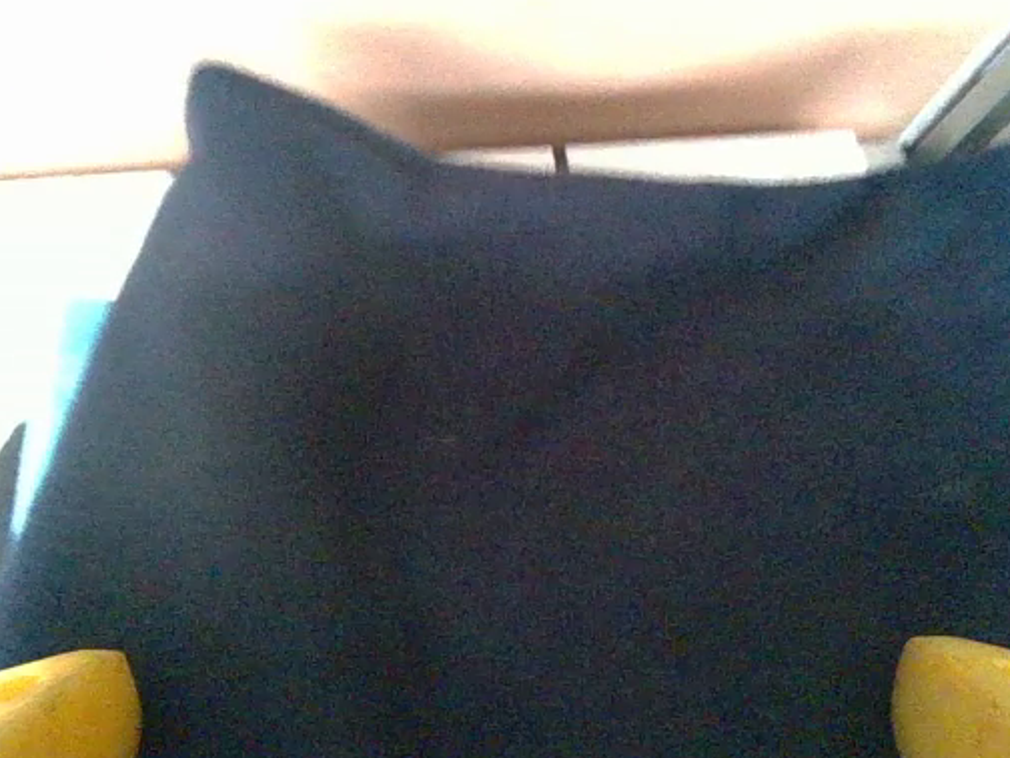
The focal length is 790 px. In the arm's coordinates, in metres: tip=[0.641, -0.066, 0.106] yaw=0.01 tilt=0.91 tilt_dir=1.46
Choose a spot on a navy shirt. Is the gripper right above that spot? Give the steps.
Navy shirt: at (536, 508)
Where the gripper would land: (492, 699)
Gap right in the picture ~ 0.007 m
Gap up in the picture ~ 0.028 m
Picture right, in the arm's axes = (cos(yaw), sin(yaw)) = (cos(0.01), sin(0.01)) = (1.000, 0.010)
Picture up, in the arm's axes = (-sin(yaw), cos(yaw)) = (-0.010, 1.000)
Move = gap right * picture right + gap up * picture up = 0.007 * (1.000, 0.010) + 0.028 * (-0.010, 1.000) = (0.007, 0.028) m
Target = tip + move = (0.641, -0.066) + (0.007, 0.028) = (0.648, -0.038) m
Distance to move = sqrt(0.007**2 + 0.028**2) = 0.029 m
Lined up (within 0.02 m)? 0.029 >= 0.02, so no
